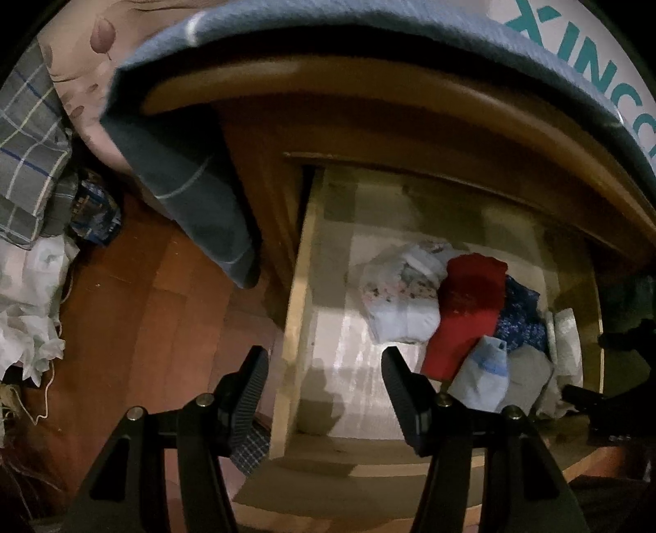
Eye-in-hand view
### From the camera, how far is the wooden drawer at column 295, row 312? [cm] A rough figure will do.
17 cm.

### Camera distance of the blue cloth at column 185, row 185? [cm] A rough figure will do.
12 cm.

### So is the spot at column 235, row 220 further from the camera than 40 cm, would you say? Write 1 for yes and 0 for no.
0

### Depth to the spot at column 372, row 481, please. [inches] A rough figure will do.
5 in.

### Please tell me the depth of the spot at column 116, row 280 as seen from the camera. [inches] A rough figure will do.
21 in.

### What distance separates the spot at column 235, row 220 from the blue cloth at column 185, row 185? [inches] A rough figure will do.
3 in.

